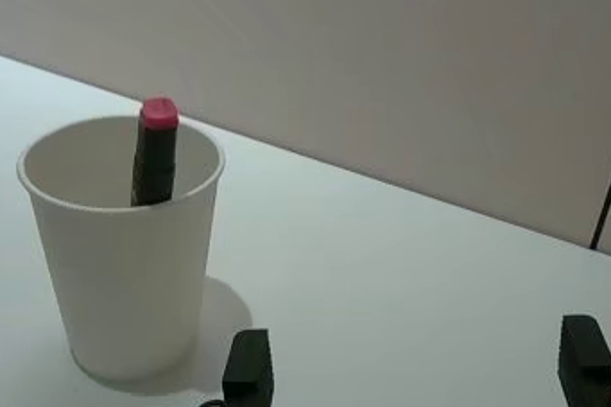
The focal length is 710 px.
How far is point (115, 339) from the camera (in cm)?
33.0
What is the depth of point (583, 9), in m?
0.435
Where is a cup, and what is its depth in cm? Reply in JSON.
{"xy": [126, 244], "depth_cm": 29.6}
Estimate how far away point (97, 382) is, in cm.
34.9
